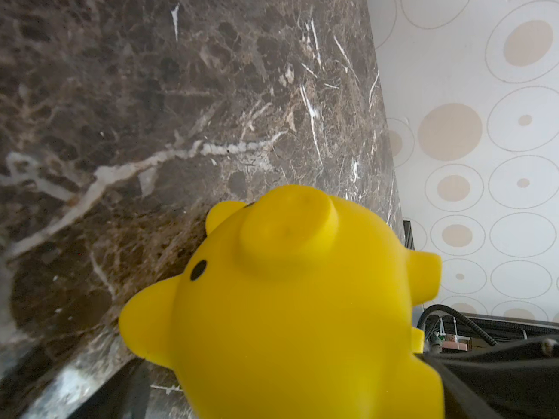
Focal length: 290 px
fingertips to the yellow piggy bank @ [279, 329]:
0.027 meters
